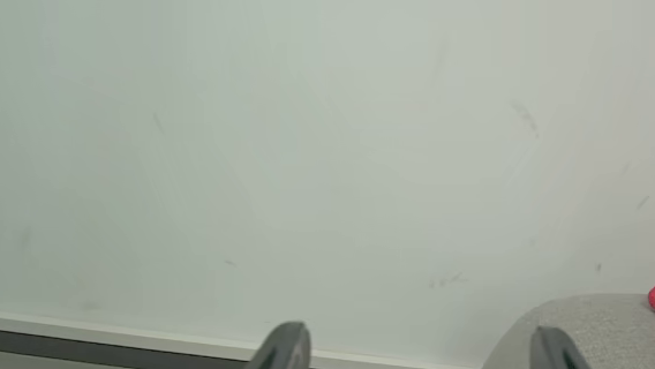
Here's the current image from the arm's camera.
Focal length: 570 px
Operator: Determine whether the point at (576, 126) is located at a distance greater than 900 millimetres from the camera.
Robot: No.
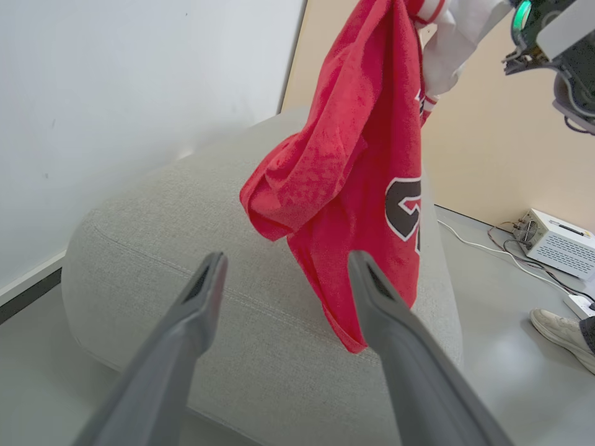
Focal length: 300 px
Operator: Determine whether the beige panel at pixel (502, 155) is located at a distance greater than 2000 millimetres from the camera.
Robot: No.
